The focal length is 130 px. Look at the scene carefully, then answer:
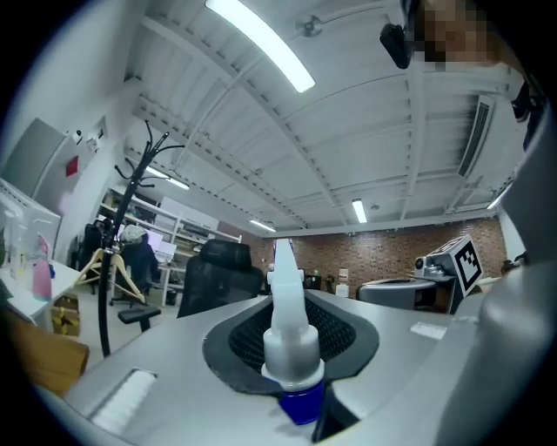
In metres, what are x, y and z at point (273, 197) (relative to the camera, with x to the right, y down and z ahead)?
(-0.180, -0.734, 3.256)

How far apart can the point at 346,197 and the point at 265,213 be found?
2446 millimetres

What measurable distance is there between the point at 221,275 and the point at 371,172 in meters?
2.594

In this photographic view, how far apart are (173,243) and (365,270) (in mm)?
4764

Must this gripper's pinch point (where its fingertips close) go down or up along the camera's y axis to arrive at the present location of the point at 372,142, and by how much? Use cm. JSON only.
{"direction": "up", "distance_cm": 121.9}

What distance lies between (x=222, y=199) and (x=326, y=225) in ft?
10.850

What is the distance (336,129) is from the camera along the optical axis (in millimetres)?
1397

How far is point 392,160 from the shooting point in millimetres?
1581

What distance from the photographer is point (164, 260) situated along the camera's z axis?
5.748 feet

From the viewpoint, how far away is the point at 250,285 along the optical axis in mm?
719

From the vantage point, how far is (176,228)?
259.3cm

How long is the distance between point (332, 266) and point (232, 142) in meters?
3.777

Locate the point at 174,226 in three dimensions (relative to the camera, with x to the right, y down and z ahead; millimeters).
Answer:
(-2597, -10, 2704)

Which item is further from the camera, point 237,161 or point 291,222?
point 291,222

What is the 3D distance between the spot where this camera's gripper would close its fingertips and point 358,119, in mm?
1959

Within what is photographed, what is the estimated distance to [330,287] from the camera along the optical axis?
2.412 m

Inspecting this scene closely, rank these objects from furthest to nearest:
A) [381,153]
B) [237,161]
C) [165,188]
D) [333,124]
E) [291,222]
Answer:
[291,222]
[165,188]
[237,161]
[381,153]
[333,124]

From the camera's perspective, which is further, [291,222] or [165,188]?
[291,222]

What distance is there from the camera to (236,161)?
2.204 meters

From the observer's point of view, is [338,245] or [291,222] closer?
[338,245]

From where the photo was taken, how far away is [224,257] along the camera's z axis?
73.5 centimetres

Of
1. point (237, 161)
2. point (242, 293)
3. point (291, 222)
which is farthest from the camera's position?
point (291, 222)

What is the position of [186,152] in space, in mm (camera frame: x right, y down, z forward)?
(-1628, -1290, 1811)

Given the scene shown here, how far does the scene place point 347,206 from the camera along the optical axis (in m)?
2.936

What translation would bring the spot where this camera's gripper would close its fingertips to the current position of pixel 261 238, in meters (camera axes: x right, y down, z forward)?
(-0.730, 0.390, 4.751)

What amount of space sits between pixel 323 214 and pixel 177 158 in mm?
3824

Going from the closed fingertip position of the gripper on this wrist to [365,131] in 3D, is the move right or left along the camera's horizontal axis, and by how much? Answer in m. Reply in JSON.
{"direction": "right", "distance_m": 1.089}
